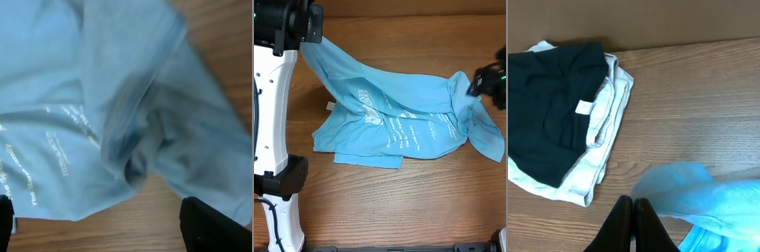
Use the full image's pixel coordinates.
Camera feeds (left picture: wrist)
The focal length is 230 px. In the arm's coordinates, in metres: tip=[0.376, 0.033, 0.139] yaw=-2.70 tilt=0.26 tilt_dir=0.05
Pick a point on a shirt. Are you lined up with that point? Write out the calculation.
Shirt: at (35, 83)
Going straight down, the gripper lands at: (131, 117)
Offset right in the picture ≈ -0.108 m
Offset up in the picture ≈ 0.026 m
Picture right, in the arm's axes = (cos(yaw), sin(yaw)) = (cos(-2.70), sin(-2.70)) = (-0.904, -0.427)
Picture up, in the arm's axes = (-sin(yaw), cos(yaw)) = (0.427, -0.904)
Move = offset right * picture right + offset up * picture up = -0.108 * (-0.904, -0.427) + 0.026 * (0.427, -0.904) = (0.109, 0.023) m
Target = tip + move = (0.376, 0.033) + (0.109, 0.023) = (0.485, 0.056) m
Distance to move = sqrt(0.109^2 + 0.023^2) = 0.111 m
Lined up (within 0.02 m)? 0.111 >= 0.02, so no
